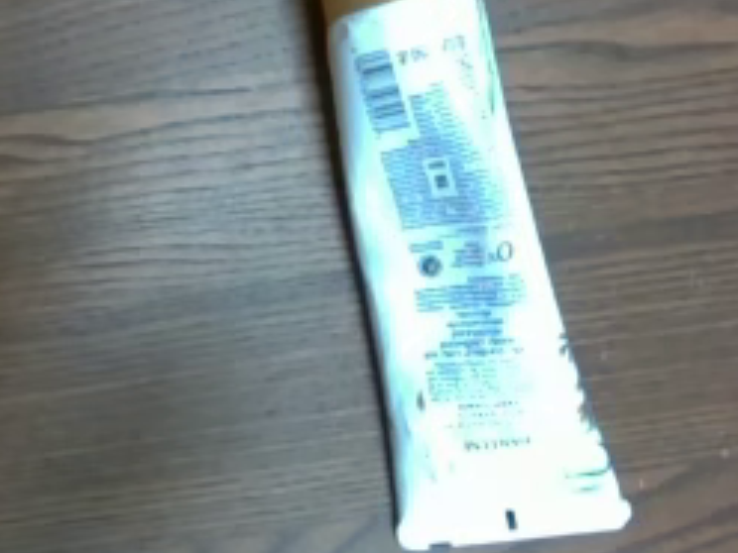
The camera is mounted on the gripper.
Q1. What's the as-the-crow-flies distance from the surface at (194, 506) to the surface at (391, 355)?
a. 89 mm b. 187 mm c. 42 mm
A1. a

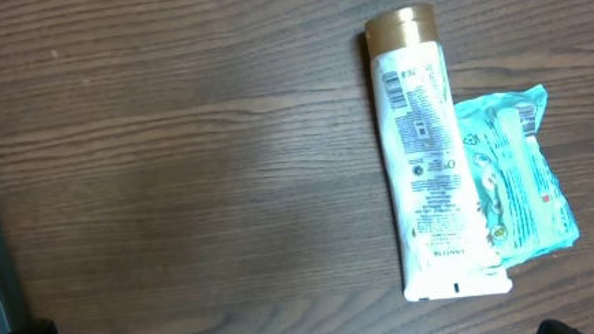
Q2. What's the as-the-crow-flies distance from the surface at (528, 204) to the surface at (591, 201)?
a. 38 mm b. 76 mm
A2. b

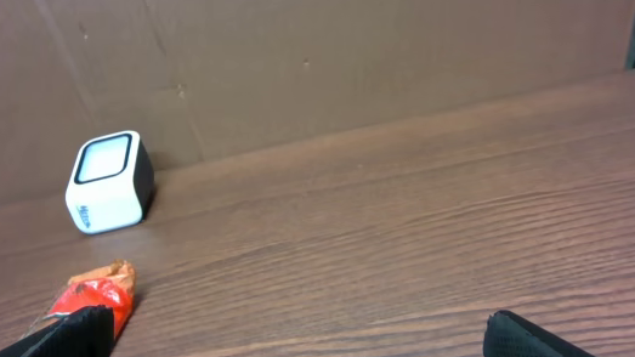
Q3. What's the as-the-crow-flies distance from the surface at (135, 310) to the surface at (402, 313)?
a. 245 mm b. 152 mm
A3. a

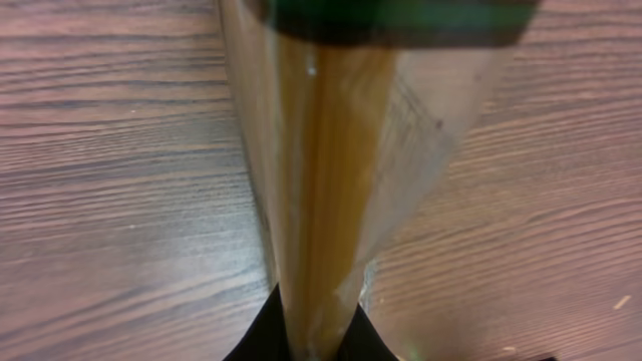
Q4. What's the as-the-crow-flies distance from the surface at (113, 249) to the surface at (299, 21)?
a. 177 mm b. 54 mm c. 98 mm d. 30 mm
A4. a

